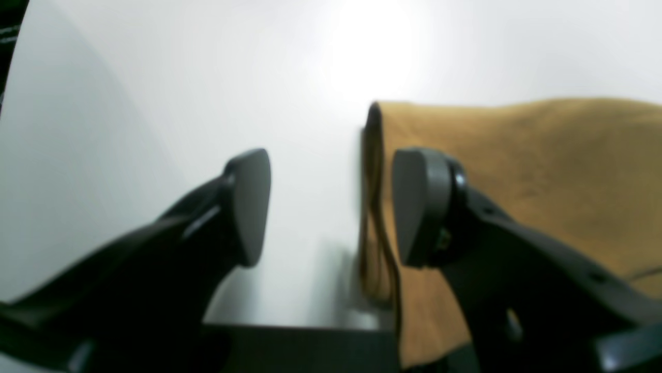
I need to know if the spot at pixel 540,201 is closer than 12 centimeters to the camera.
Nope.
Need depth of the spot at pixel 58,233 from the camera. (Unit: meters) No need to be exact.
0.17 meters.
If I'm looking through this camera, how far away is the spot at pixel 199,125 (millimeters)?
176 millimeters.
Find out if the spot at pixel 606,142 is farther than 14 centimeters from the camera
Yep.
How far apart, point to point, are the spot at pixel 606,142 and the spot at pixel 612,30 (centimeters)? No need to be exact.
8 centimeters.
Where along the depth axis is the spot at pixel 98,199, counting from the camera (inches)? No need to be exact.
7 inches.
